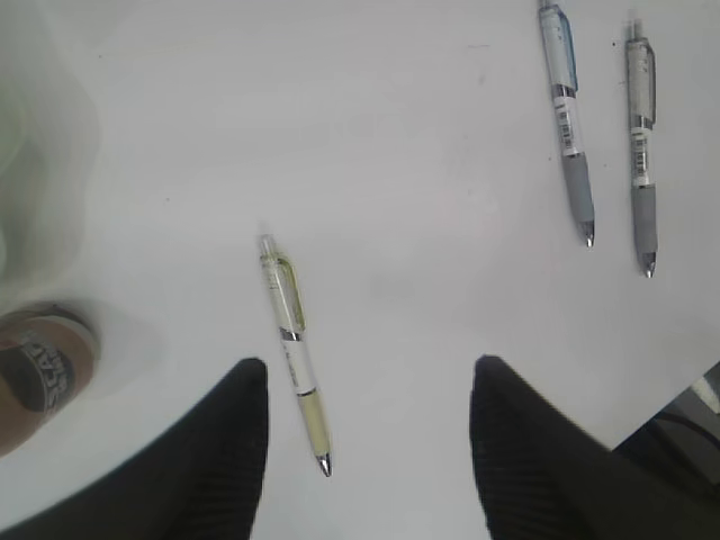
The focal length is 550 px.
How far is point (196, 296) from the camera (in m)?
0.319
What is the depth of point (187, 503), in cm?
7.0
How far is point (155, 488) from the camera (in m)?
0.072
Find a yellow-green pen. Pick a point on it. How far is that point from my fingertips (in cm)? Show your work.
Where the fingertips would meet: at (370, 397), depth ≈ 12.0 cm
Yellow-green pen: at (295, 349), depth ≈ 31.9 cm
Ahead = object depth - fingertip depth = 31.9 - 12.0 = 19.9 cm
Right of the fingertips ≈ -4.0 cm
Down from the fingertips ≈ 2.5 cm
Straight-line distance = √(ahead² + right² + down²) = √(19.9² + (-4.0)² + 2.5²) = 20.5 cm
